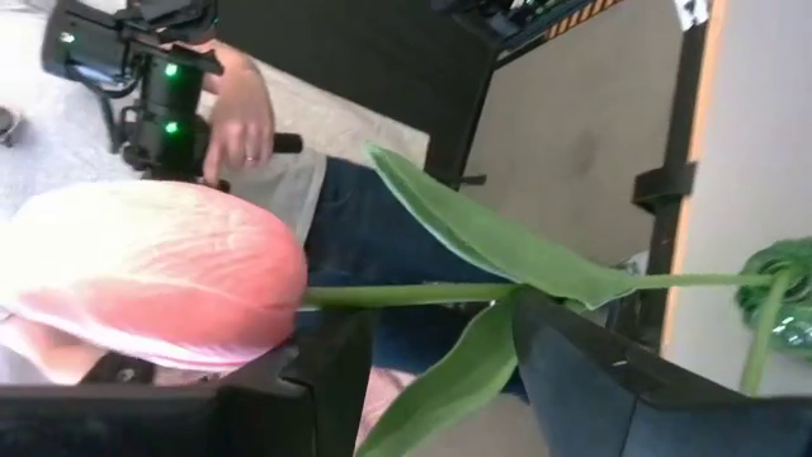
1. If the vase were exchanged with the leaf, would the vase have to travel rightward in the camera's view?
No
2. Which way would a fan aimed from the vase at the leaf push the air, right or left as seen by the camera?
Left
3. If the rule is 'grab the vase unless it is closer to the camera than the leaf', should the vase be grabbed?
Yes
